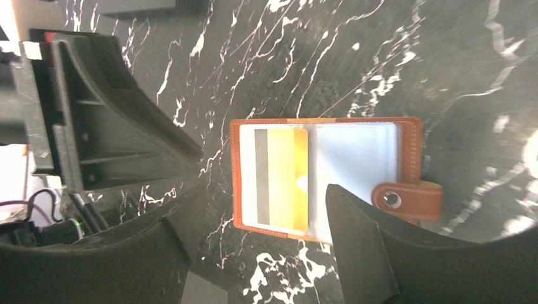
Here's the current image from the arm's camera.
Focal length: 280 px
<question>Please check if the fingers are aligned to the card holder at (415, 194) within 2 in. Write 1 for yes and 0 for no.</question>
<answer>0</answer>
